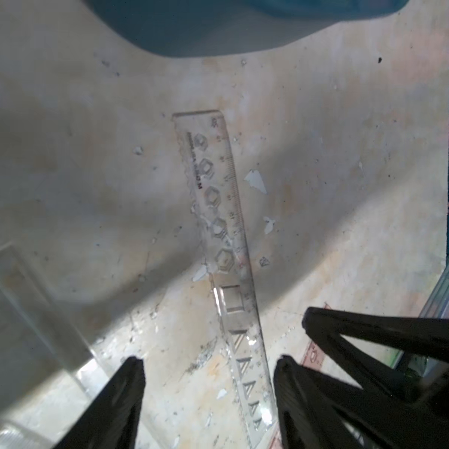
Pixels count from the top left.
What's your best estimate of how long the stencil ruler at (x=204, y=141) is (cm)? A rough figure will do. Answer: 21 centimetres.
